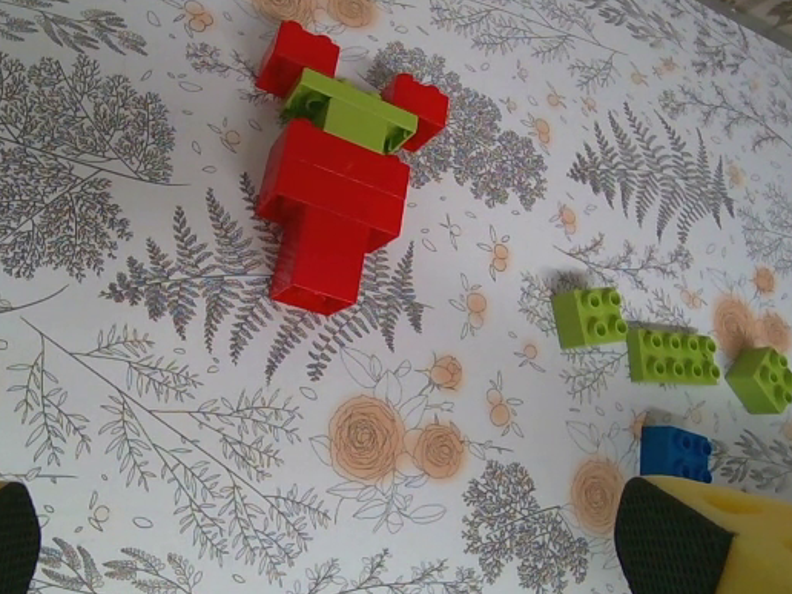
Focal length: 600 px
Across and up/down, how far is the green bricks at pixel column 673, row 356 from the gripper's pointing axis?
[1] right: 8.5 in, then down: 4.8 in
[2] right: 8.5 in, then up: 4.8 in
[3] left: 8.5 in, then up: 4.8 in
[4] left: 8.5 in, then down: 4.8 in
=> 1
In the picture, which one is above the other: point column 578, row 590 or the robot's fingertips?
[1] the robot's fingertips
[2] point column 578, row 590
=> 1
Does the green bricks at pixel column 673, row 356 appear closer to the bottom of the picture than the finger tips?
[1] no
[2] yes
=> 1
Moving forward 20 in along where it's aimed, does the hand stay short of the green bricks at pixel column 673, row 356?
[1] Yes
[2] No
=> 2
